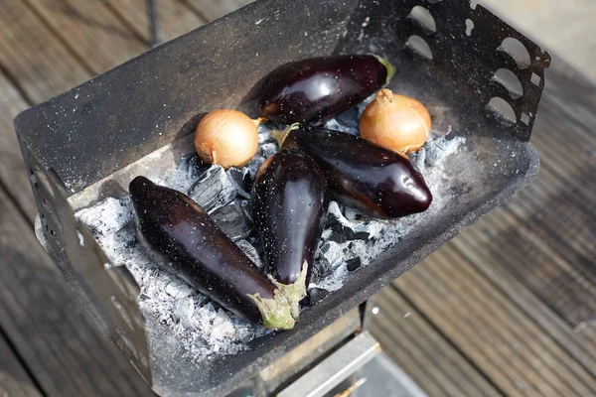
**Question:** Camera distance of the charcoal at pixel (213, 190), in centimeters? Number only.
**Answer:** 113.3

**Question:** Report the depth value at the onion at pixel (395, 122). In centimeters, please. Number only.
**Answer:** 117.4

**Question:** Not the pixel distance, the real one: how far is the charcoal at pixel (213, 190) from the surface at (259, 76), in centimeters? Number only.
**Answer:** 19.3

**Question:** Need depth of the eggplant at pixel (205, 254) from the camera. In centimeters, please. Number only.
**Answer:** 104.1

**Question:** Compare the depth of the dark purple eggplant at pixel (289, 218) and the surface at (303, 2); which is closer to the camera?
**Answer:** dark purple eggplant at pixel (289, 218)

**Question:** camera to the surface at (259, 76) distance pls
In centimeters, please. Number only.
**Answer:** 125.9

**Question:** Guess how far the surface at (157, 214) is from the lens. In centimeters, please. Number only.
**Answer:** 106.1

